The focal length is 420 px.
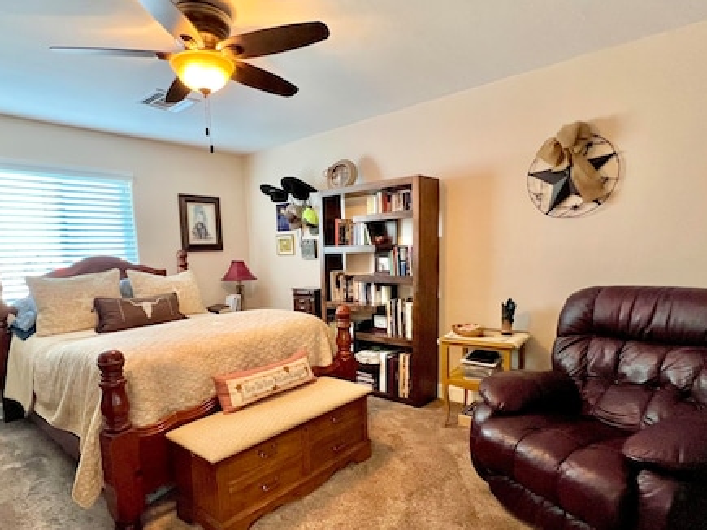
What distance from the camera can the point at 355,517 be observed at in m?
1.88

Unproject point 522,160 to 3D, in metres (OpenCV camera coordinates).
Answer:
(1.16, -0.70, 3.10)

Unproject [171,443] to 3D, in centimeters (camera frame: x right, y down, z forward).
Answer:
(-89, 87, 189)

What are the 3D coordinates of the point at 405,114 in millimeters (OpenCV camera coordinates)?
(408, -1210, 3651)

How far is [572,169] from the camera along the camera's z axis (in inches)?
111

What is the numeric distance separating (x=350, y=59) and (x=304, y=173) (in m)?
1.79

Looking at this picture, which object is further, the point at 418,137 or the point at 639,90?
the point at 418,137

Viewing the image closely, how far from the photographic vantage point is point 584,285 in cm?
287

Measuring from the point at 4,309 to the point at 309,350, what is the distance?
2418 millimetres

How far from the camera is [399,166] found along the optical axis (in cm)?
371

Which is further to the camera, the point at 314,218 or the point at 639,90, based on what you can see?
the point at 314,218

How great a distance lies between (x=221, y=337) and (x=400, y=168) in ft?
7.15

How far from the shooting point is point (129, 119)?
3.51m

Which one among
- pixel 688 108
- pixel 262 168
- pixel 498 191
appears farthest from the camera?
pixel 262 168

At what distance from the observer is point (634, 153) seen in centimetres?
270

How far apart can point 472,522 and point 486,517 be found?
9cm

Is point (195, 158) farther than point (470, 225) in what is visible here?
Yes

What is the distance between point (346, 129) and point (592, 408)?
299 centimetres

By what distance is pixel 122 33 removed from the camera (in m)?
2.26

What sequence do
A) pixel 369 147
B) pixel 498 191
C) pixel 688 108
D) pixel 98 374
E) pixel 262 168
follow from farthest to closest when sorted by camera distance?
pixel 262 168, pixel 369 147, pixel 498 191, pixel 688 108, pixel 98 374

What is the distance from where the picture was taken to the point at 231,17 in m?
2.16

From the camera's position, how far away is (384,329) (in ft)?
11.7

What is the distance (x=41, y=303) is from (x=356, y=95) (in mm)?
2736
